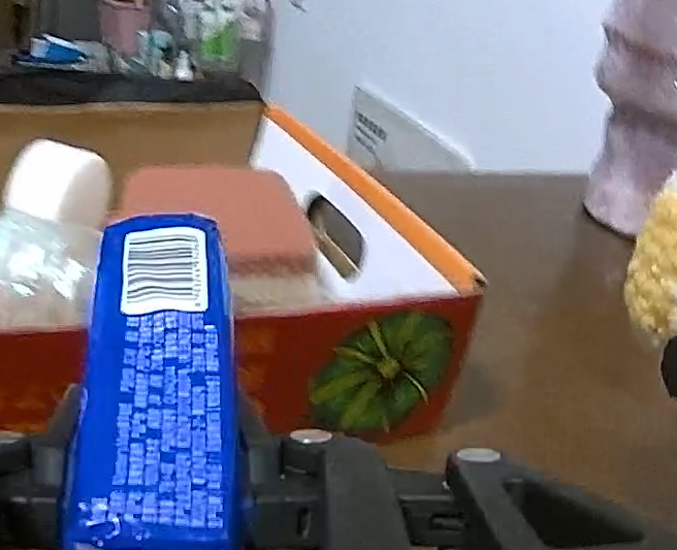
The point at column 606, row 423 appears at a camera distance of 13.5 in.
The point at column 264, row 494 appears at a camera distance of 4.1 in.
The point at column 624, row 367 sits 15.4 in from the camera.
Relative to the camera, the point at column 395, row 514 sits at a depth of 3.5 in.
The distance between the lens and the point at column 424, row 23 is 50.1 in.
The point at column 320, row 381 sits 10.6 in from the camera.
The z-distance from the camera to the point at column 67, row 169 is 14.1 in.
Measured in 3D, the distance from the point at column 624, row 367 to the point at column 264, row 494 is 13.0 in.
